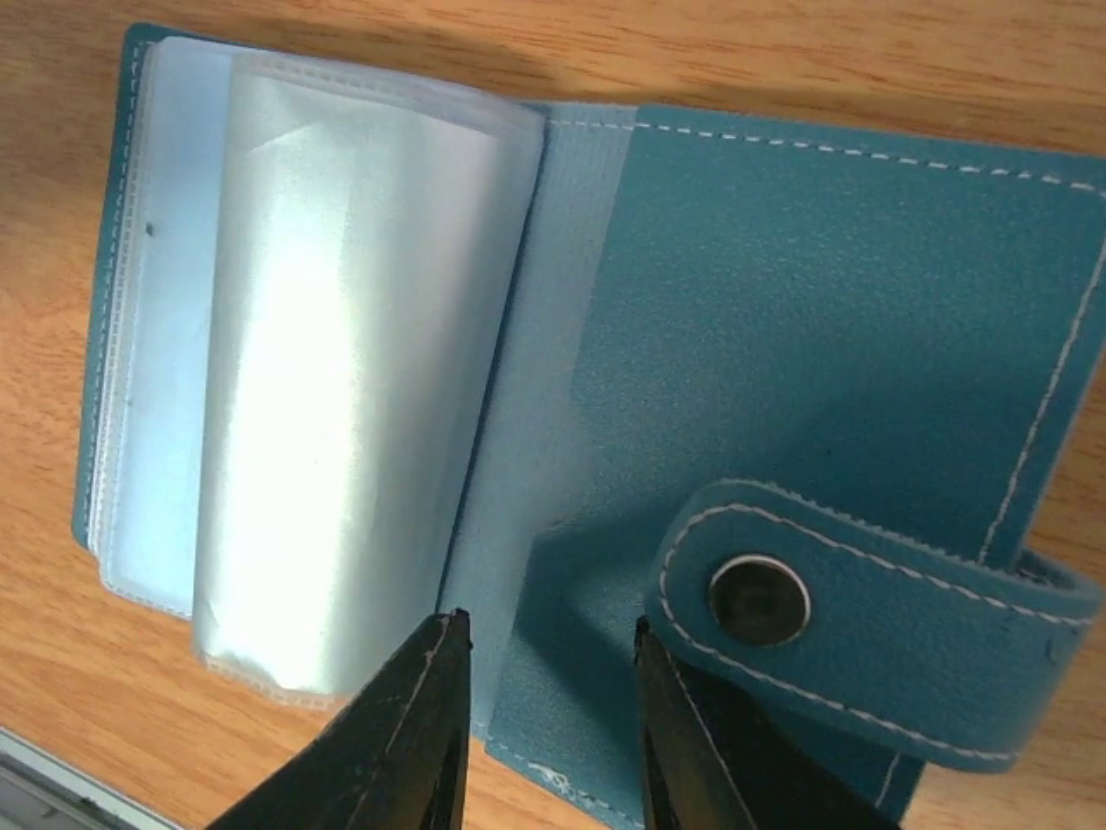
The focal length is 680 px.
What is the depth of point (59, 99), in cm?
13.7
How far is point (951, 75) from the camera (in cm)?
9.2
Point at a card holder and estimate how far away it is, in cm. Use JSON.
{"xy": [804, 346], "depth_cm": 8.3}
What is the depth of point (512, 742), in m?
0.104
